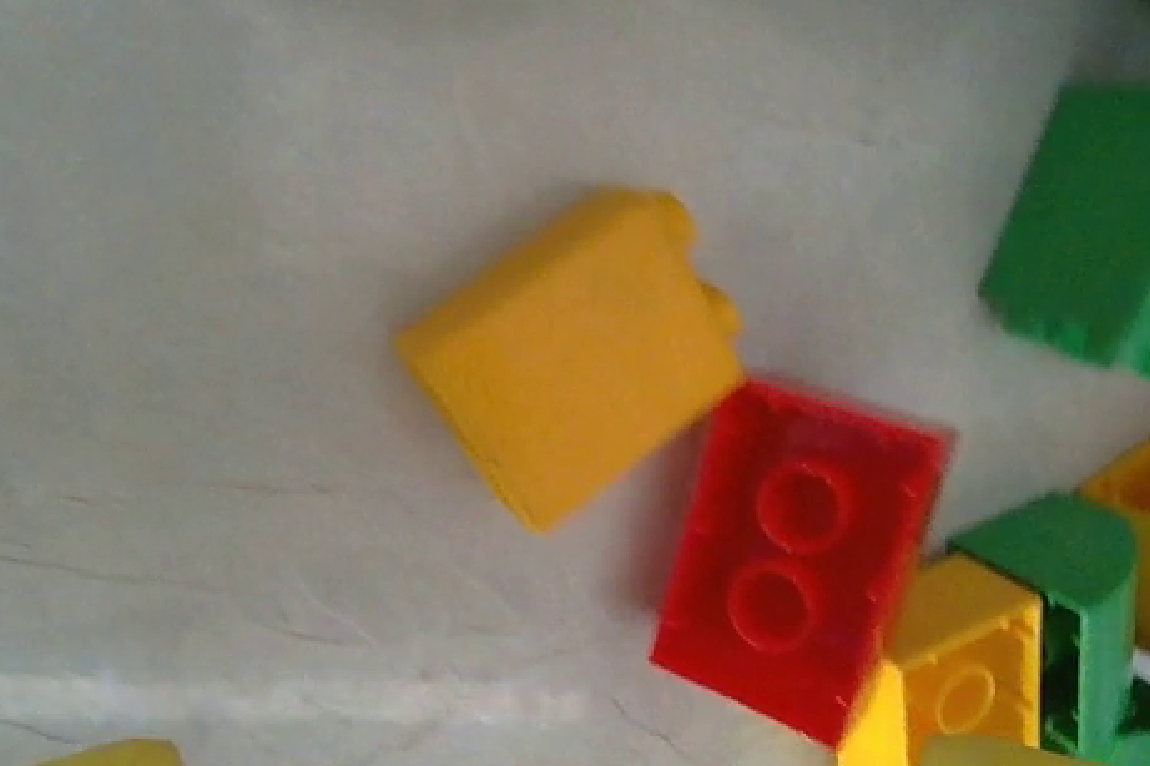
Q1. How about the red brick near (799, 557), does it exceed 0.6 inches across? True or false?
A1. True.

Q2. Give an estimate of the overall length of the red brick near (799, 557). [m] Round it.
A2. Around 0.05 metres.

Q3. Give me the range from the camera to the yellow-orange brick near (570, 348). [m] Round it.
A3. Around 0.13 metres.

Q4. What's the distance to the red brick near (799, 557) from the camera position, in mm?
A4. Around 145 millimetres.

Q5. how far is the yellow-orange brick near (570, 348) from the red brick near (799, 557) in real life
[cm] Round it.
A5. Around 5 centimetres.

